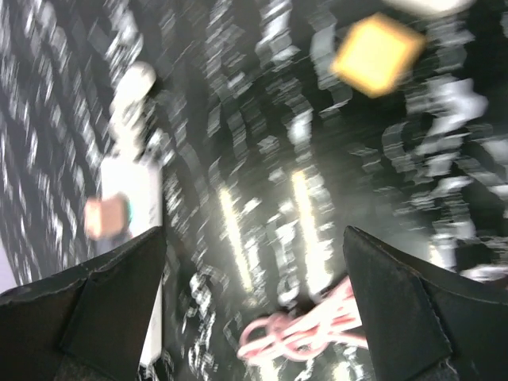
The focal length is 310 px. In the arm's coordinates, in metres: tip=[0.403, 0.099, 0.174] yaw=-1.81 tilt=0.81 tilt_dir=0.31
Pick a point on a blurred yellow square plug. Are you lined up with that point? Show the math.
Blurred yellow square plug: pixel (376, 55)
Going straight down, the gripper lands at: (340, 183)
Error right in the image ≈ 0.029 m
Error up in the image ≈ 0.104 m
Image right, in the arm's axes = (cos(yaw), sin(yaw)) = (cos(-1.81), sin(-1.81)) = (-0.237, -0.972)
Image up, in the arm's axes = (-sin(yaw), cos(yaw)) = (0.972, -0.237)
Move = error right * image right + error up * image up = 0.029 * (-0.237, -0.972) + 0.104 * (0.972, -0.237) = (0.094, -0.053) m
Target = tip + move = (0.403, 0.099) + (0.094, -0.053) = (0.497, 0.046) m
Distance to move = sqrt(0.094^2 + (-0.053)^2) = 0.108 m
Lined up (within 0.02 m)? 0.108 >= 0.02, so no
